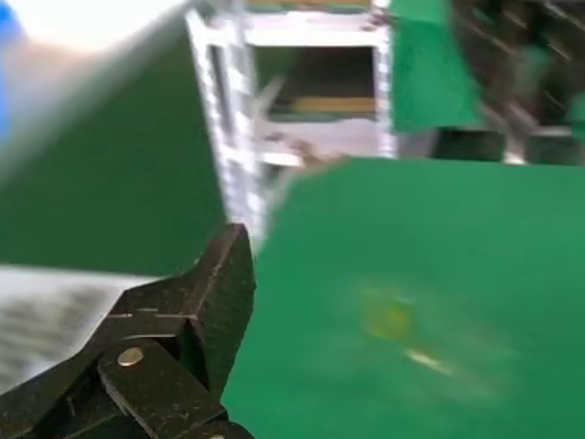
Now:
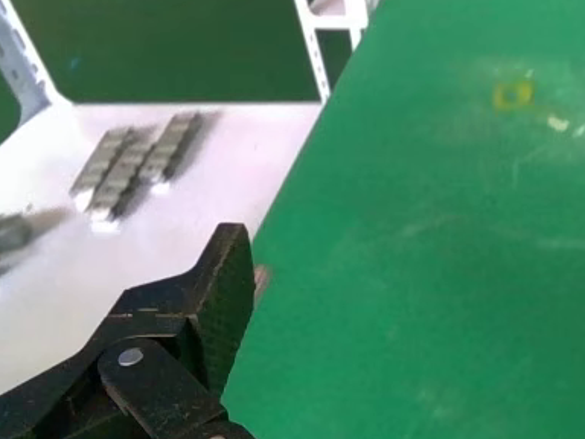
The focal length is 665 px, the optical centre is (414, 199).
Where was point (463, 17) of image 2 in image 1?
[354, 227]
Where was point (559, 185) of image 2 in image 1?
[419, 430]
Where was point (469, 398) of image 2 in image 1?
out of view
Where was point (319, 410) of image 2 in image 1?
out of view
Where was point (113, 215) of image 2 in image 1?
out of view
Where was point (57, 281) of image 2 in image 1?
out of view
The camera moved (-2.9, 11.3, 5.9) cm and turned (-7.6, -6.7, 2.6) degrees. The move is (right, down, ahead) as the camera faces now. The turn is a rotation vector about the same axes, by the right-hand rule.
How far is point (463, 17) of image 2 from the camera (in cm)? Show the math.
Match in image 1: (354, 227)
Lens distortion: small
Corrected for the turn = (354, 227) rotated by (7.6, 6.7, -2.6) degrees = (431, 140)
Parallax in y = 140 − 17 = 123 px
Pixels from centre = 140 − 199 = -59 px
Depth = (focal length × move down − pixels from centre × move ahead) / parallax = (665 × 11.3 − (-59) × 5.9) / 123 = (7514.5 − (-348.1)) / 123 = 7862.6 / 123 = 63.9 cm
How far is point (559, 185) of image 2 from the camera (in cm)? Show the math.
Match in image 1: (419, 430)
Lens distortion: small
Corrected for the turn = (419, 430) rotated by (7.6, 6.7, -2.6) degrees = (504, 334)
Parallax in y = 334 − 185 = 149 px
Pixels from centre = 334 − 199 = 135 px
Depth = (focal length × move down − pixels from centre × move ahead) / parallax = (665 × 11.3 − 135 × 5.9) / 149 = (7514.5 − 796.5) / 149 = 6718 / 149 = 45.1 cm
